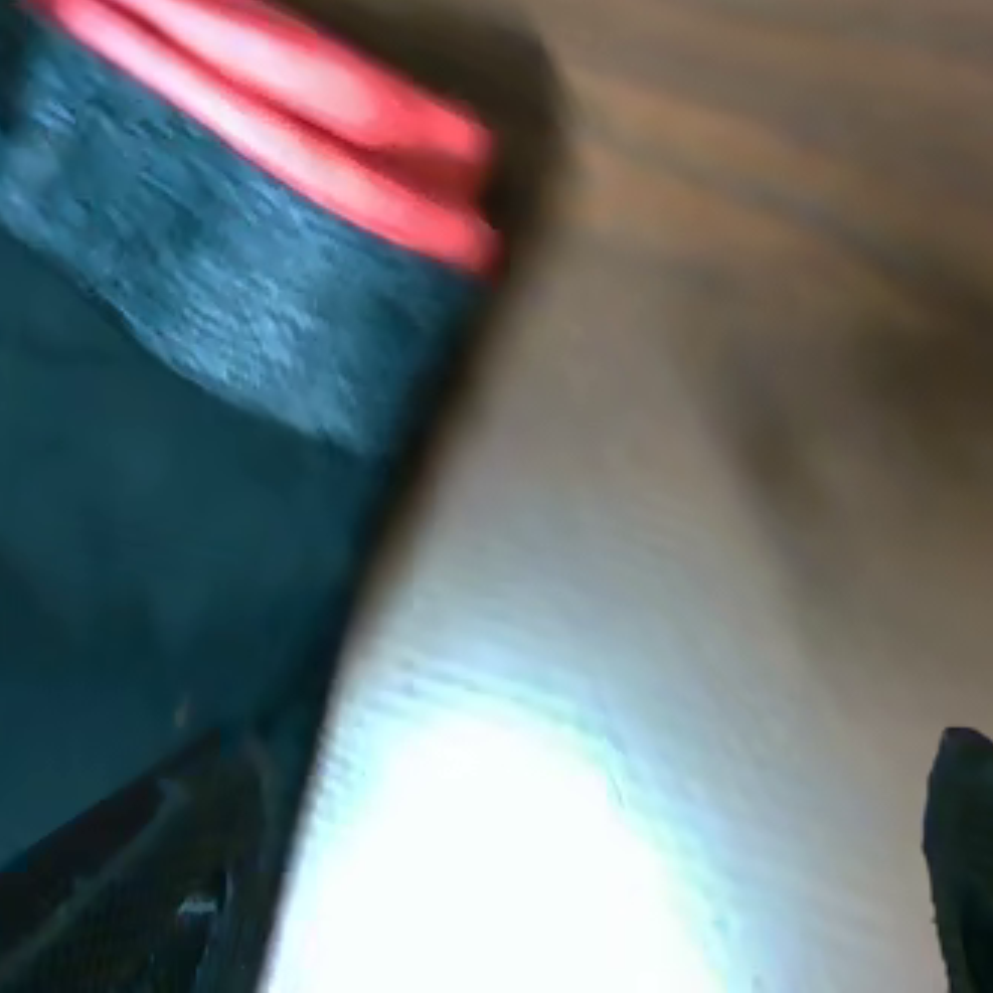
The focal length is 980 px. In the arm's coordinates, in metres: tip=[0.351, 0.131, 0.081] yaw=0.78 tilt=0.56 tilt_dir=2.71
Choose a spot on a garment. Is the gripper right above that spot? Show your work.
Garment: at (46, 360)
Spot straight below the gripper: (704, 675)
Offset right in the picture ≈ -0.138 m
Offset up in the picture ≈ 0.063 m
Picture right, in the arm's axes = (cos(yaw), sin(yaw)) = (cos(0.78), sin(0.78)) = (0.711, 0.703)
Picture up, in the arm's axes = (-sin(yaw), cos(yaw)) = (-0.703, 0.711)
Move = offset right × picture right + offset up × picture up = -0.138 × (0.711, 0.703) + 0.063 × (-0.703, 0.711) = (-0.142, -0.052) m
Goal = tip + move = (0.351, 0.131) + (-0.142, -0.052) = (0.209, 0.079) m
Length of the move = √((-0.142)² + (-0.052)²) = 0.151 m
Lined up (within 0.02 m)? 0.151 ≥ 0.02, so no
